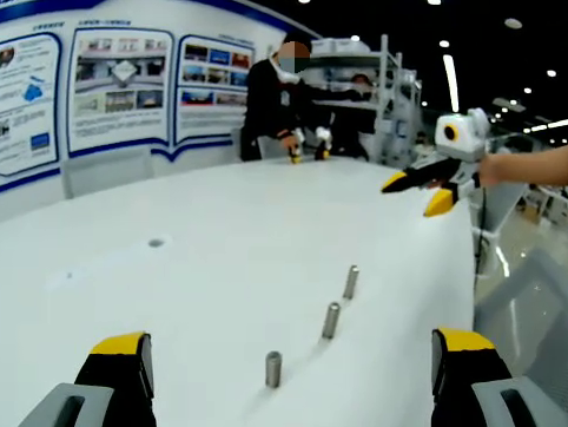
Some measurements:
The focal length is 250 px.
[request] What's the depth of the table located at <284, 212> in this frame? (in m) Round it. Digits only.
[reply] 0.71
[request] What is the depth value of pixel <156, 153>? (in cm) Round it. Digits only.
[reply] 204
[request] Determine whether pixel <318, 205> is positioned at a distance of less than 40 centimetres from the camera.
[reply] No.
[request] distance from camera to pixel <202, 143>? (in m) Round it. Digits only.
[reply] 2.40
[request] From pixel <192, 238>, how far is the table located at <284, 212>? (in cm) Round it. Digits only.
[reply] 28
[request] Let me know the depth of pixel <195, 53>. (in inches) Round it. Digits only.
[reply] 77
